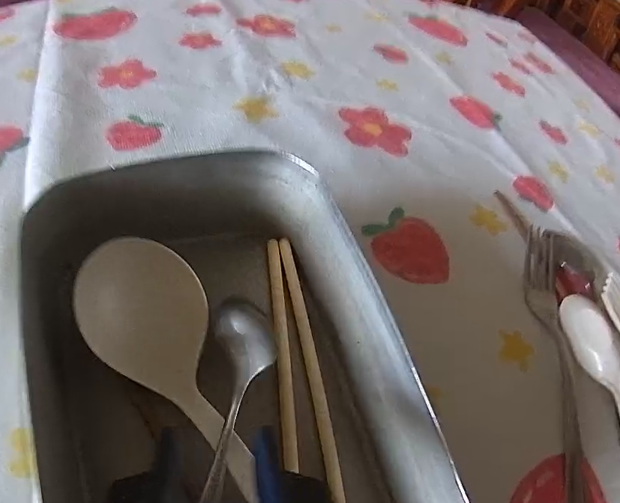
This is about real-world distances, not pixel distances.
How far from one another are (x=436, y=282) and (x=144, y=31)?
12.65 inches

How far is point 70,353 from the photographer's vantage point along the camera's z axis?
0.554 feet

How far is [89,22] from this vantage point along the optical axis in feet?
1.199

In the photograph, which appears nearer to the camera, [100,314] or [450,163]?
[100,314]

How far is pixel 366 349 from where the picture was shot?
6.78 inches

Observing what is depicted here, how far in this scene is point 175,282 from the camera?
7.13 inches

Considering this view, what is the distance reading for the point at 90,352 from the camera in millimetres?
174

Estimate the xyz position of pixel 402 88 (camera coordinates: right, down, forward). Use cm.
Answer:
(8.2, -13.9, 37.1)

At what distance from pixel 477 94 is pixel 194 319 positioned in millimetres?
356

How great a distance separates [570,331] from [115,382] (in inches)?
9.68

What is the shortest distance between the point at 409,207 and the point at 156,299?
16.5 cm

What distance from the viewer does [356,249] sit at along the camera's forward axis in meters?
0.171

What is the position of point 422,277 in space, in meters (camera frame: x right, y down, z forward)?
(0.061, 0.012, 0.243)

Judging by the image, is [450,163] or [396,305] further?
[450,163]

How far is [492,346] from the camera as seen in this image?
0.743ft

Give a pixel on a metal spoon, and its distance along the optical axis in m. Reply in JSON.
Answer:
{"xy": [242, 342], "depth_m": 0.190}

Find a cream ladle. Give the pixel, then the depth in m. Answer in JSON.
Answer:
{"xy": [141, 305], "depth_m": 0.169}

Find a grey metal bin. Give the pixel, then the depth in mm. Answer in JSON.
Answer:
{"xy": [377, 334], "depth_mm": 163}

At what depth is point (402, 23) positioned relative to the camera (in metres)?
0.482

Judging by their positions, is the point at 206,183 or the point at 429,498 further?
the point at 206,183
